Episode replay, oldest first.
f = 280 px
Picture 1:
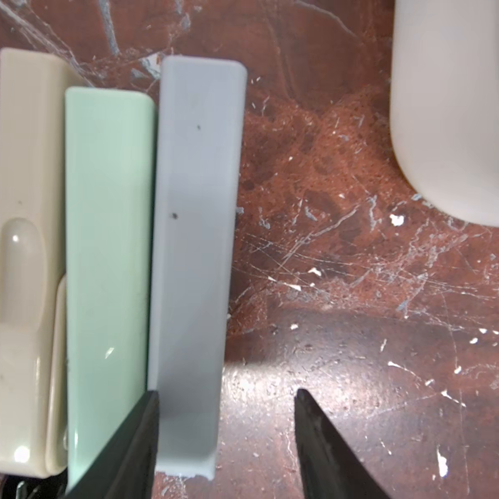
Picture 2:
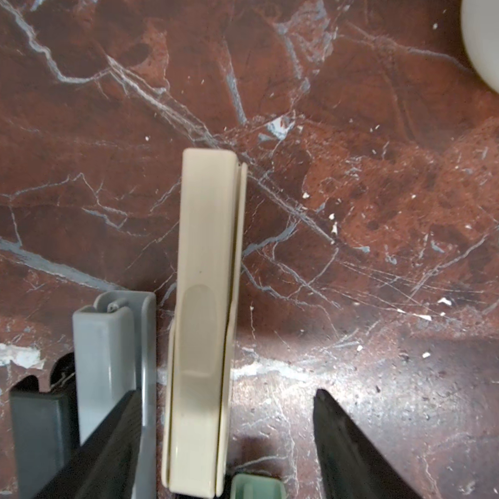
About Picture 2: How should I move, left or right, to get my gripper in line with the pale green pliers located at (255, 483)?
I'd say right.
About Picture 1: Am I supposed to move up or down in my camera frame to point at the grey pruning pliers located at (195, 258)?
Up, toward the grey pruning pliers located at (195, 258).
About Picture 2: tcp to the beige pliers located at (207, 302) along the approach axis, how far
25 millimetres forward.
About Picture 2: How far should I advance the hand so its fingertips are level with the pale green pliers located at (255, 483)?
About 16 millimetres along the axis.
